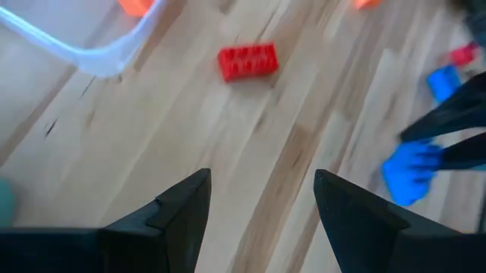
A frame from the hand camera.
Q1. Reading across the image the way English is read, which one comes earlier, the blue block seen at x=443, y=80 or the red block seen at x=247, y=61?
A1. The red block.

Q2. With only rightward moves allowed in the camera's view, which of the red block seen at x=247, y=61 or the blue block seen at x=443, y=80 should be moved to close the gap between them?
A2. The red block.

